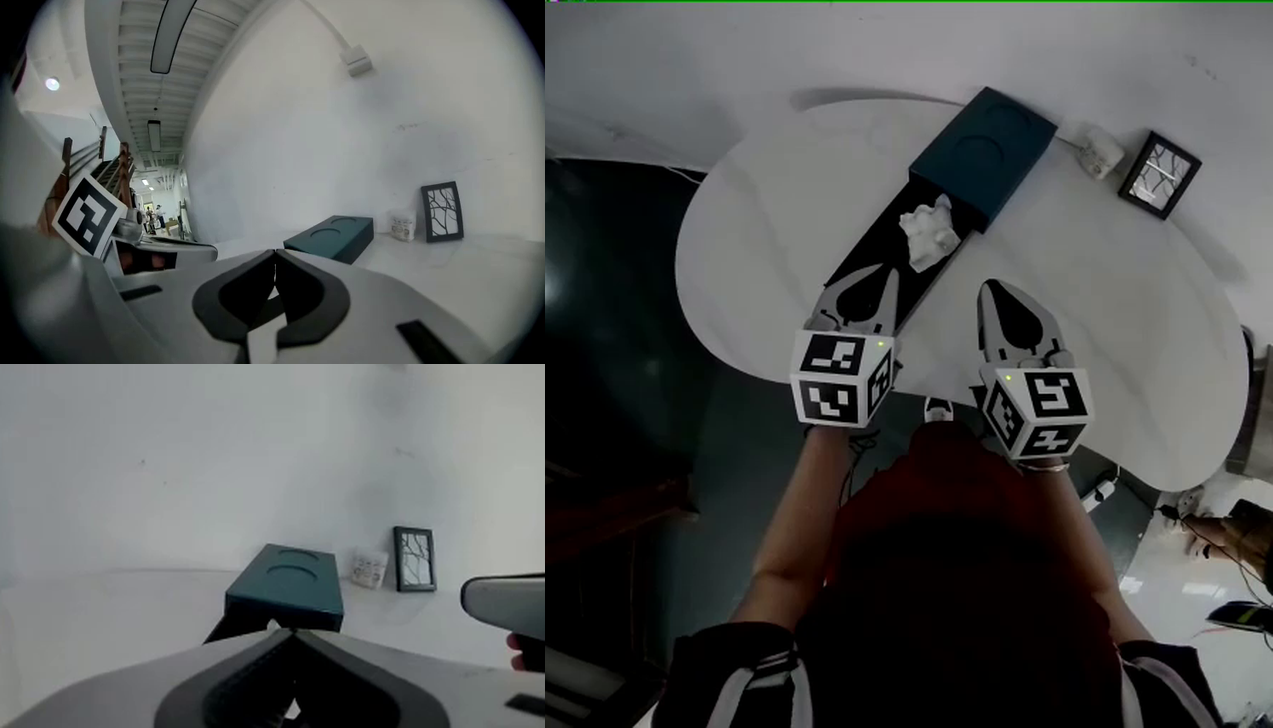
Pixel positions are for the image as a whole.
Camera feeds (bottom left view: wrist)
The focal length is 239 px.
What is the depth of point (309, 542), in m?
0.517
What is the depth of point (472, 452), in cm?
55.0
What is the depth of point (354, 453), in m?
0.501
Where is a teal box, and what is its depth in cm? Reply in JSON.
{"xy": [284, 582], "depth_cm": 33.6}
